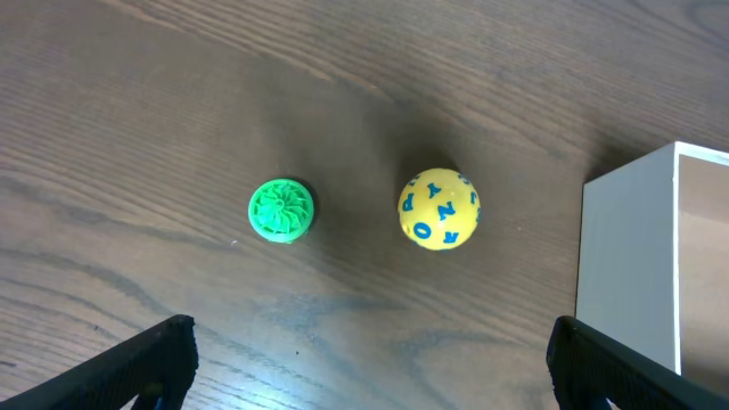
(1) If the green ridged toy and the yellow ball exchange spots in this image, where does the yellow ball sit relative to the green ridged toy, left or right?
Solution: left
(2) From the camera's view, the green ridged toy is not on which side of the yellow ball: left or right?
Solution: right
